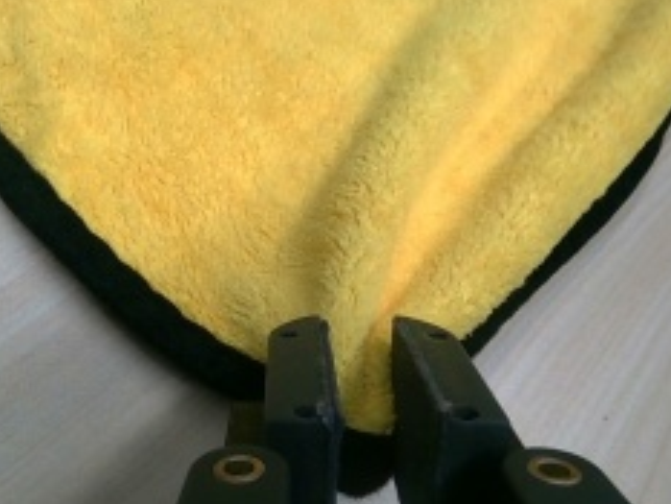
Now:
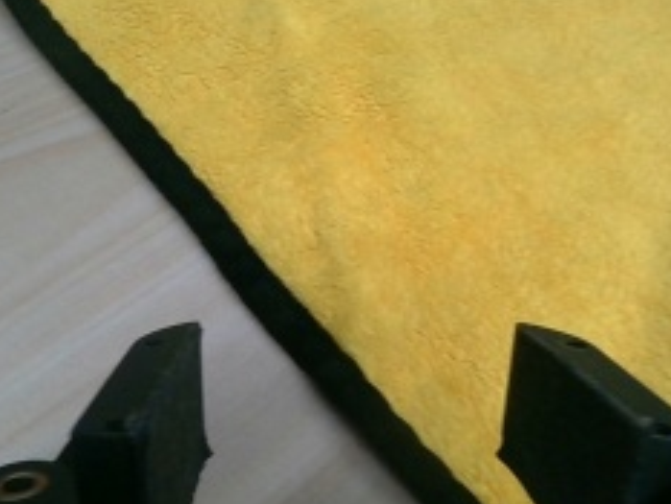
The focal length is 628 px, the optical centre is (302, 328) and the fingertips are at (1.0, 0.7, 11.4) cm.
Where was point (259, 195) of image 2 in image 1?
out of view
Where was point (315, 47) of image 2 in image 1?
out of view
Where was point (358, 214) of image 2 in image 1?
[66, 36]
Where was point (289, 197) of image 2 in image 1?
out of view
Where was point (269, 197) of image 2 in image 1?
out of view
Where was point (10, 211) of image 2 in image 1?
out of view
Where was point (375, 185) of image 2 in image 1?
[91, 11]
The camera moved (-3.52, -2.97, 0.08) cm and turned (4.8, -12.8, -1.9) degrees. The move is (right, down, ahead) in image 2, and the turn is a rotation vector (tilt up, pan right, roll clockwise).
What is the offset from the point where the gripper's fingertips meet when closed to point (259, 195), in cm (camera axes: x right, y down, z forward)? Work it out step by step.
Same point in image 1: out of view, so can't triangulate
Depth by eye ≈ 17.2 cm
Right of the camera = (x − centre x) × depth / focal length = (259 − 302) × 17.2 / 628 = -1.2 cm
Down from the camera = (y − centre y) × depth / focal length = (195 − 328) × 17.2 / 628 = -3.6 cm
Offset = (right, down, depth) − fingertips = (-1.2, -3.6, 17.2) − (1.0, 0.7, 11.4) = (-2.2, -4.3, 5.8) cm
Between the fingers? no
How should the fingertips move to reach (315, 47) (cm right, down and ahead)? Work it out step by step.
Same point in image 1: out of view, so can't triangulate
Depth by eye ≈ 20.1 cm
Right of the camera = (x − centre x) × depth / focal length = (315 − 302) × 20.1 / 628 = 0.4 cm
Down from the camera = (y − centre y) × depth / focal length = (47 − 328) × 20.1 / 628 = -9.0 cm
Offset = (right, down, depth) − fingertips = (0.4, -9.0, 20.1) − (1.0, 0.7, 11.4) = (-0.6, -9.7, 8.7) cm
Between the fingers? no
